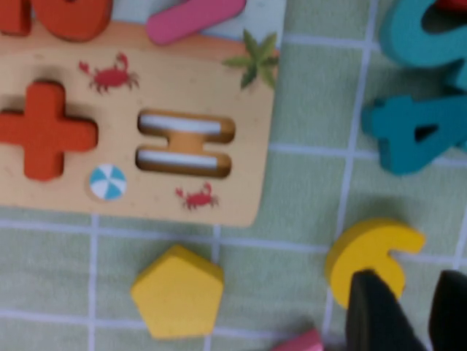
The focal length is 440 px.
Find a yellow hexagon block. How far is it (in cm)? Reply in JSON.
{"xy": [177, 292], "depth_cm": 16.5}
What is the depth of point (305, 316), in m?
0.179
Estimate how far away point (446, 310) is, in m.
0.107
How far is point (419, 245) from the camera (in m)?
0.163
